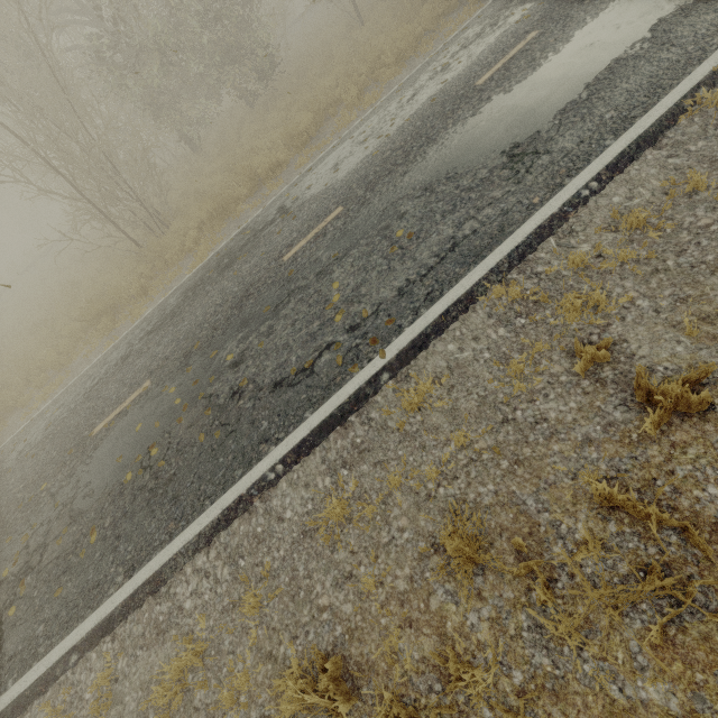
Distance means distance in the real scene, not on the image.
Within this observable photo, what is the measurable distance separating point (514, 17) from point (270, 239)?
717cm

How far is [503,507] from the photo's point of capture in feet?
9.62

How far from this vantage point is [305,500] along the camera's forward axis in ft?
12.9

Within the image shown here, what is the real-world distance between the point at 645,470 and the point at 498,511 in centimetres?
108

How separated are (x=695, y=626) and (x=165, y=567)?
16.0ft

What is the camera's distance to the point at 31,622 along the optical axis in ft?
15.9

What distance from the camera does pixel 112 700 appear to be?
378 cm

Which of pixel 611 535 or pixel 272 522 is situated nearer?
pixel 611 535

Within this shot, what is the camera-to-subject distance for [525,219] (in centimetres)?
438

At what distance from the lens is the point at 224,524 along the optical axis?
4238mm

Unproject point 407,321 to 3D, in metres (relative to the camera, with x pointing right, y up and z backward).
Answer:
(0.60, 0.46, -4.43)

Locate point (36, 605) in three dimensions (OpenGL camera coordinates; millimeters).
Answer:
(-4468, -3411, -4973)

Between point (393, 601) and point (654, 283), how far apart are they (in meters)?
3.67

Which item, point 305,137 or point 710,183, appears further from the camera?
point 305,137

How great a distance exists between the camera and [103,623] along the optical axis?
168 inches

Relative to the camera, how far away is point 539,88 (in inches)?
225

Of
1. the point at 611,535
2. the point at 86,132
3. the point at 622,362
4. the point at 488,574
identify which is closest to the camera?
the point at 611,535

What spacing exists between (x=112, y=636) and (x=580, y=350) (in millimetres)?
5959

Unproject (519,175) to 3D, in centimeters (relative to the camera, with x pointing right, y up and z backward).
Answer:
(217, 247, -483)

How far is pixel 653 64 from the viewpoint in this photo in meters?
4.72

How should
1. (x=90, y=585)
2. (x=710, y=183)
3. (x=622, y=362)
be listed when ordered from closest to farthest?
1. (x=622, y=362)
2. (x=710, y=183)
3. (x=90, y=585)

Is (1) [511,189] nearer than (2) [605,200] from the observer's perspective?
No

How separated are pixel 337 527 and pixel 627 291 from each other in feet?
11.8
